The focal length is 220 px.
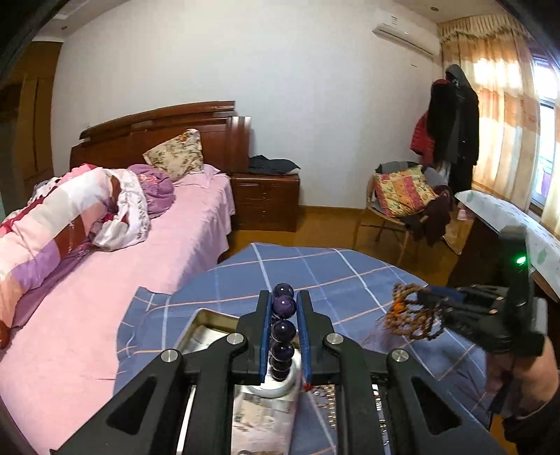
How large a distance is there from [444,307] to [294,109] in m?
1.944

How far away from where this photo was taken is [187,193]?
48.42 inches

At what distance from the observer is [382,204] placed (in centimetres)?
133.3

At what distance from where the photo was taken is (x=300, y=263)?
0.444m

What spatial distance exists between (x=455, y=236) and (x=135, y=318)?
2.452m

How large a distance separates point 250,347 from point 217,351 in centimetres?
1.4

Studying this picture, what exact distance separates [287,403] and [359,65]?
7.749 feet

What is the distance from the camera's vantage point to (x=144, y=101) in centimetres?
139.5

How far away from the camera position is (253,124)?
1695 millimetres

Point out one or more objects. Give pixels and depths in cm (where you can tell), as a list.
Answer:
- dark purple bead bracelet (282, 329)
- pink bed (122, 263): 60.8 cm

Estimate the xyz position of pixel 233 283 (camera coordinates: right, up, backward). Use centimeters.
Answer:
(-8.6, -7.5, -37.6)

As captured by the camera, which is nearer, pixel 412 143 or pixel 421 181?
pixel 421 181

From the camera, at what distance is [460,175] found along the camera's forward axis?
130.9 cm

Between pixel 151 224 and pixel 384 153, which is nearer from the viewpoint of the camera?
pixel 151 224

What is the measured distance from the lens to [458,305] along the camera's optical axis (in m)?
0.162

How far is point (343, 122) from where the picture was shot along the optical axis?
1751 mm

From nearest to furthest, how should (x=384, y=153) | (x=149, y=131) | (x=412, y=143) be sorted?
(x=149, y=131) → (x=412, y=143) → (x=384, y=153)

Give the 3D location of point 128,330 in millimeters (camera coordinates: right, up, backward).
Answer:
(-352, -205, -372)
